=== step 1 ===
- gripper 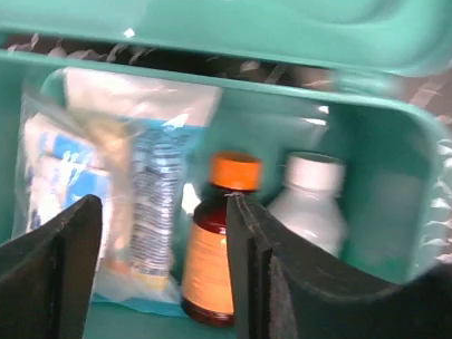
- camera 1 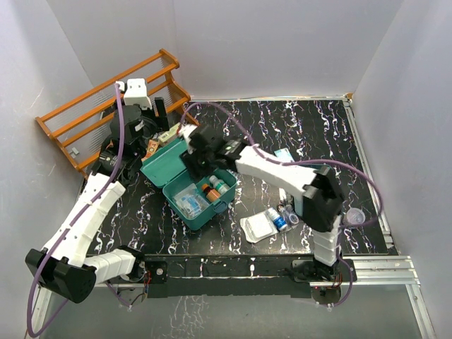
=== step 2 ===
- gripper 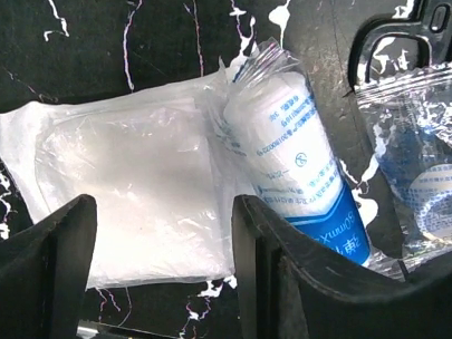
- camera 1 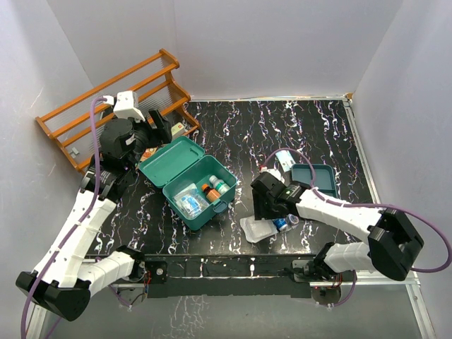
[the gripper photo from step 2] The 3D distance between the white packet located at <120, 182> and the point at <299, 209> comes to seven centimetres.
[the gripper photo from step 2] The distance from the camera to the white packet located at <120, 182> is eighteen centimetres.
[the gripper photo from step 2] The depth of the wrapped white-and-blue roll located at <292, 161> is fifteen centimetres.
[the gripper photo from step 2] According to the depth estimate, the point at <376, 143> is seventeen centimetres from the camera.
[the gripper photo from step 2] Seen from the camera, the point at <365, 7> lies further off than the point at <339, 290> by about nine centimetres.
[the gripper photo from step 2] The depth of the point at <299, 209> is sixteen centimetres.
